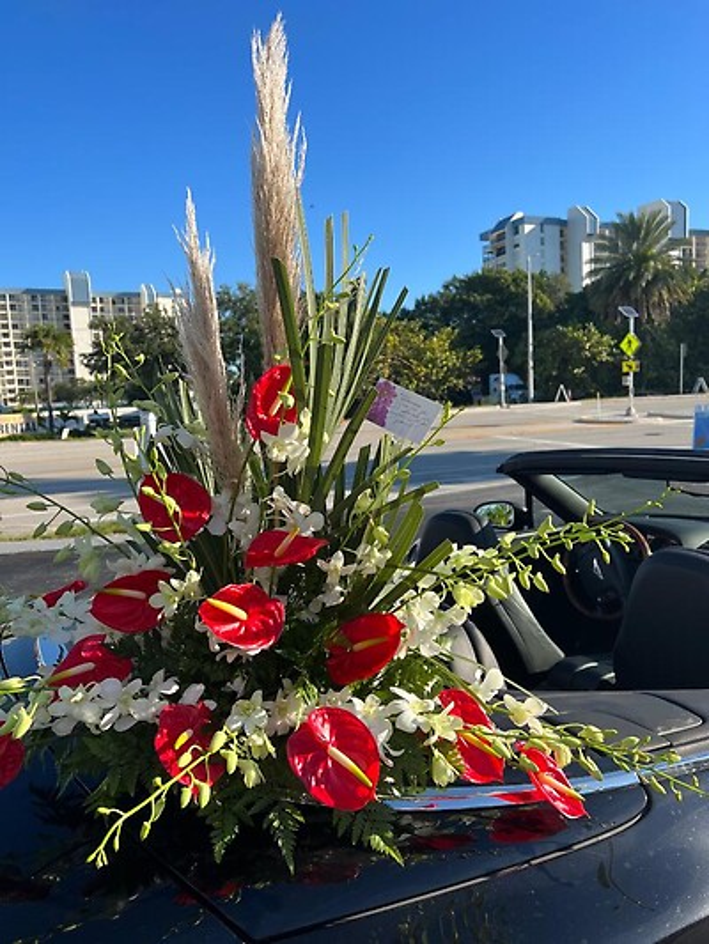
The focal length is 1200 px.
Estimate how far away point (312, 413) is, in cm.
364.6
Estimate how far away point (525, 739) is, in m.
3.645
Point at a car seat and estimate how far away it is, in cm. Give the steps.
Location: (495, 615)
Edge pixels: (438, 512), (539, 675)
Span in the image = √((539 - 438)² + (675 - 512)²) = 192 px
Real span ≈ 65.0 cm
Depth = focal length × real span / span in the image = 1200 × 65.0 / 192 = 406.2 cm
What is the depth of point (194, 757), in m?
3.606
